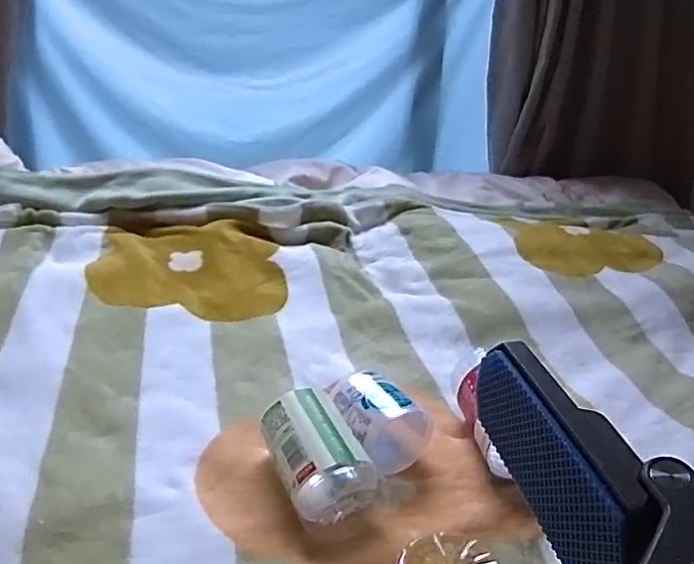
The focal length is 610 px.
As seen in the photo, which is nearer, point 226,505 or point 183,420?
point 226,505

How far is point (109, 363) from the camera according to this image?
1.740ft

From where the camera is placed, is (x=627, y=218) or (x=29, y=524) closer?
(x=29, y=524)

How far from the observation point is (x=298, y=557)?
0.37 meters

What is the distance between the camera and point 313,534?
1.298ft

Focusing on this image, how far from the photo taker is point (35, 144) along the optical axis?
3.678ft

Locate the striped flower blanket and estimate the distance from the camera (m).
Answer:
(63,530), 0.347 m

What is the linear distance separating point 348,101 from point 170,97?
400mm

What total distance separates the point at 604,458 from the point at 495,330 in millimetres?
599

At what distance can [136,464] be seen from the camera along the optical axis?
1.395 ft

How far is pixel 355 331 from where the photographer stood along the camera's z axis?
2.152ft

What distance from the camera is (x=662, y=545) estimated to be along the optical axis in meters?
0.07

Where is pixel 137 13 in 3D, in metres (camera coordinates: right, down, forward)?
(-0.407, -0.532, 1.082)

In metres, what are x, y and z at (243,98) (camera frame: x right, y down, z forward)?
(-0.212, -0.384, 1.232)

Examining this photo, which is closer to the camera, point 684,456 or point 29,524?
point 29,524

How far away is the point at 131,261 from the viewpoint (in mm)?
698

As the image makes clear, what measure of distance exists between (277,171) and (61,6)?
0.55 metres

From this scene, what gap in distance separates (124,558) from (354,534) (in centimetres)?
15.2
